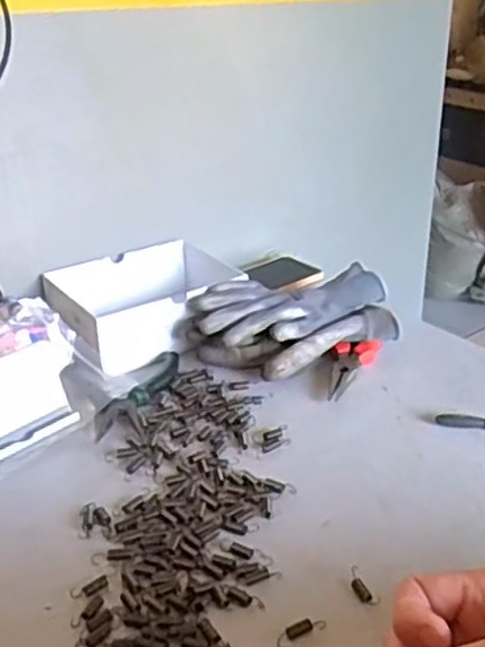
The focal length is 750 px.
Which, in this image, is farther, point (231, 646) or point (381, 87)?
point (381, 87)

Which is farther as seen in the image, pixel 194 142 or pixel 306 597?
pixel 194 142

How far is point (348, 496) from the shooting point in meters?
0.61

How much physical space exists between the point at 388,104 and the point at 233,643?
0.80 m

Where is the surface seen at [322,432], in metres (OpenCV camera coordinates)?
(0.074, 0.100, 0.691)

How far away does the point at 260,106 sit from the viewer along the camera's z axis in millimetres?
983

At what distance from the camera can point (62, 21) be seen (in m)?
0.74

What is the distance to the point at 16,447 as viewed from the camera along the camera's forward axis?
66.9cm

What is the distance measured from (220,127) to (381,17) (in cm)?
25.5

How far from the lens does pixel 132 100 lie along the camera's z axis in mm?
889

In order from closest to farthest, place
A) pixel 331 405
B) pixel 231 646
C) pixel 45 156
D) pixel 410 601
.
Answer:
pixel 410 601 → pixel 231 646 → pixel 331 405 → pixel 45 156

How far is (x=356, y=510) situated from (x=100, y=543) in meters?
0.20

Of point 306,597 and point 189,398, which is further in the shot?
point 189,398

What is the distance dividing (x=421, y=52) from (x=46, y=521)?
789mm

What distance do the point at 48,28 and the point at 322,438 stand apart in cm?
46.8

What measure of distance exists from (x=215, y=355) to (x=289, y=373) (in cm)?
7.6

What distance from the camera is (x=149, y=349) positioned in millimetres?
791

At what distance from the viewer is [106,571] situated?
1.796 ft

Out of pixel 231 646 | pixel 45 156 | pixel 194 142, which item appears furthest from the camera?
pixel 194 142

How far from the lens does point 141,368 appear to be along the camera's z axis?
0.79 meters

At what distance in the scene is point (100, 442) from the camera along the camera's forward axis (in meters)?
0.68

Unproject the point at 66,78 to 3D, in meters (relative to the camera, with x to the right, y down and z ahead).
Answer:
(-0.184, -0.259, 0.812)

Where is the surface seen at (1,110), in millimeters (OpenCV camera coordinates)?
(-234, -209, 760)
